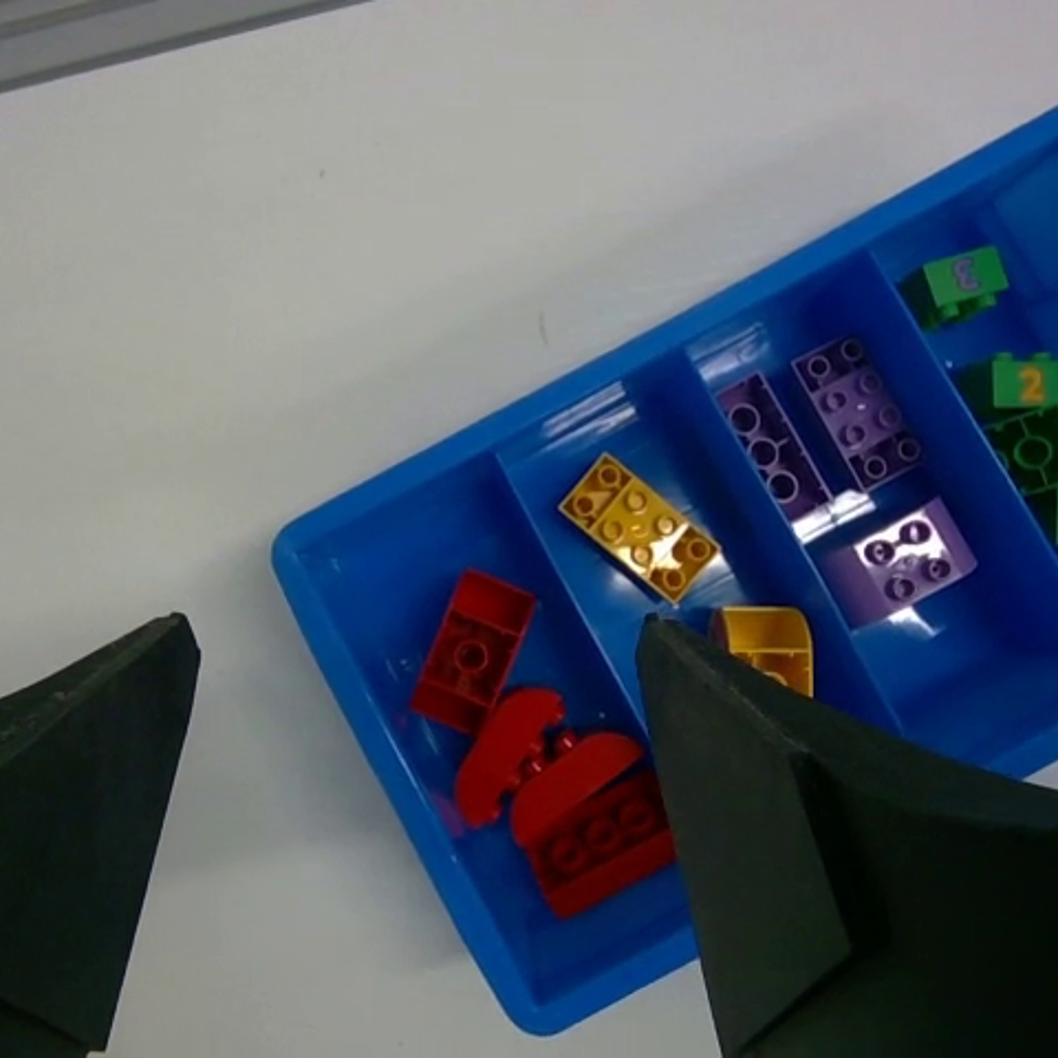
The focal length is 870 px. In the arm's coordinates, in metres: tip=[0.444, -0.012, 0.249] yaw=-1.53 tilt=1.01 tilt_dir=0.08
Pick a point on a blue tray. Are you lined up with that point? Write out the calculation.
Blue tray: pixel (1008, 671)
Spot straight below the gripper: (461, 642)
Error right in the image ≈ 0.227 m
Error up in the image ≈ -0.014 m
Image right, in the arm's axes = (cos(yaw), sin(yaw)) = (cos(-1.53), sin(-1.53)) = (0.041, -0.999)
Image up, in the arm's axes = (-sin(yaw), cos(yaw)) = (0.999, 0.041)
Move = error right × image right + error up × image up = 0.227 × (0.041, -0.999) + (-0.014) × (0.999, 0.041) = (-0.005, -0.227) m
Target = tip + move = (0.444, -0.012) + (-0.005, -0.227) = (0.439, -0.239) m
Distance to move = √((-0.005)² + (-0.227)²) = 0.227 m
Lined up (within 0.02 m)? 0.227 ≥ 0.02, so no
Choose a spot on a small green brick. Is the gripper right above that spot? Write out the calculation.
Small green brick: pixel (1039, 450)
Spot straight below the gripper: (461, 642)
Error right in the image ≈ 0.233 m
Error up in the image ≈ 0.075 m
Image right, in the arm's axes = (cos(yaw), sin(yaw)) = (cos(-1.53), sin(-1.53)) = (0.041, -0.999)
Image up, in the arm's axes = (-sin(yaw), cos(yaw)) = (0.999, 0.041)
Move = error right × image right + error up × image up = 0.233 × (0.041, -0.999) + 0.075 × (0.999, 0.041) = (0.084, -0.230) m
Target = tip + move = (0.444, -0.012) + (0.084, -0.230) = (0.528, -0.242) m
Distance to move = √(0.084² + (-0.230)²) = 0.245 m
Lined up (within 0.02 m)? 0.245 ≥ 0.02, so no
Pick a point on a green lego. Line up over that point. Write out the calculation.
Green lego: pixel (955, 287)
Spot straight below the gripper: (461, 642)
Error right in the image ≈ 0.205 m
Error up in the image ≈ 0.143 m
Image right, in the arm's axes = (cos(yaw), sin(yaw)) = (cos(-1.53), sin(-1.53)) = (0.041, -0.999)
Image up, in the arm's axes = (-sin(yaw), cos(yaw)) = (0.999, 0.041)
Move = error right × image right + error up × image up = 0.205 × (0.041, -0.999) + 0.143 × (0.999, 0.041) = (0.151, -0.199) m
Target = tip + move = (0.444, -0.012) + (0.151, -0.199) = (0.595, -0.211) m
Distance to move = √(0.151² + (-0.199)²) = 0.250 m
Already lined up (within 0.02 m)? 0.250 ≥ 0.02, so no
